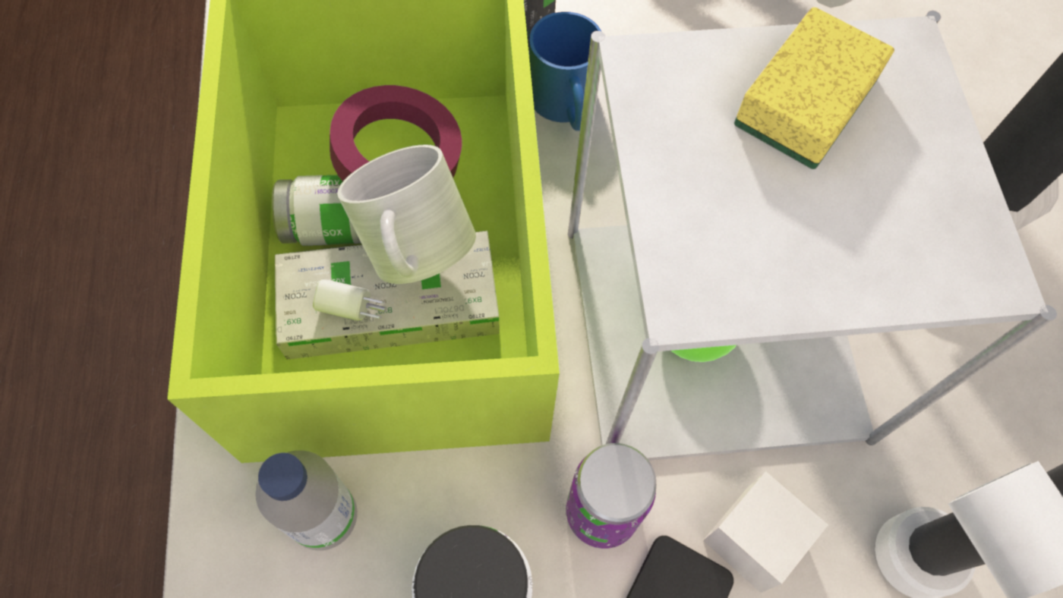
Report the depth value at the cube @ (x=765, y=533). 64.5 centimeters
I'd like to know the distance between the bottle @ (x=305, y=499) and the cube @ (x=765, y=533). 33.9 centimeters
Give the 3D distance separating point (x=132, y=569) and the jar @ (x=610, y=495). 99.3 centimeters
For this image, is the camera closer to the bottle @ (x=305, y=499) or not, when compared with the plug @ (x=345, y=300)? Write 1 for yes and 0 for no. 1
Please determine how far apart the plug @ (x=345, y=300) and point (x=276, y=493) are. 19.0 centimeters
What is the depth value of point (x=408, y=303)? 73.9 centimeters
